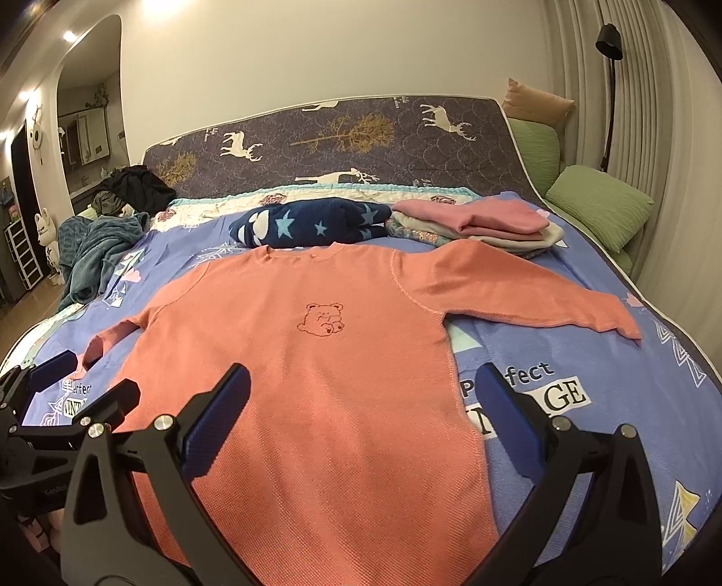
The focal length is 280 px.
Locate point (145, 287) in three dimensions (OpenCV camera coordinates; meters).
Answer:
(-0.549, 0.003, 0.550)

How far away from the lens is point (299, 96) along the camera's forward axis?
1.11 metres

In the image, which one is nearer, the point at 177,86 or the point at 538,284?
the point at 538,284

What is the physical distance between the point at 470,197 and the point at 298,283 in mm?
768

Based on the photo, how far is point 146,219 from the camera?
86.6 cm

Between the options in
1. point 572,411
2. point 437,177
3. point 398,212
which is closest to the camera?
point 572,411

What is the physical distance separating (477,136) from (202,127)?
1384 mm

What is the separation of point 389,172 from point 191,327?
0.90m

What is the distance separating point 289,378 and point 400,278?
19.2cm

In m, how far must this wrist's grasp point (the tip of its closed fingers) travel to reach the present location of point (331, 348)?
0.14

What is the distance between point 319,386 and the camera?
22.6 centimetres

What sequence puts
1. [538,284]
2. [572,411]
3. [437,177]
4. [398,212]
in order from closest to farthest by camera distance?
[572,411]
[538,284]
[398,212]
[437,177]

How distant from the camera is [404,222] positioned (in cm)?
53.5

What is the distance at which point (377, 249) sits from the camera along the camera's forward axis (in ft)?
1.37

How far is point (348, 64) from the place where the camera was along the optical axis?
1.04 meters

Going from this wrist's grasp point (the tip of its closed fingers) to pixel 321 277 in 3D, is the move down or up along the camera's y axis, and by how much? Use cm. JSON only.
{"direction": "up", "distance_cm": 4.8}

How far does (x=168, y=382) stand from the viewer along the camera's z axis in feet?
0.72

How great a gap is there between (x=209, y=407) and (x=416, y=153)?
1166mm

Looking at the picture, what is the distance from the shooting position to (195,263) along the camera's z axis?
0.48 m

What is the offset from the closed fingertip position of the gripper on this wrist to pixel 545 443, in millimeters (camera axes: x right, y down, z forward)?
(52, 9, -72)

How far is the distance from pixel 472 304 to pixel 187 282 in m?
0.41

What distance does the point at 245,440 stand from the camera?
17.7 centimetres

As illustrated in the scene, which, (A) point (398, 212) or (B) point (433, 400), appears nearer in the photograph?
(B) point (433, 400)

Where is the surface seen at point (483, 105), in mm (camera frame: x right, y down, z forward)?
(599, -884, 1049)

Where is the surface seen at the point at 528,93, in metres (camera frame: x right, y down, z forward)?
(0.815, -0.944, 0.924)

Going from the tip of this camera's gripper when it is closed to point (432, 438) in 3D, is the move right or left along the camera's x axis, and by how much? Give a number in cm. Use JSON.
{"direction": "right", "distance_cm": 5.0}
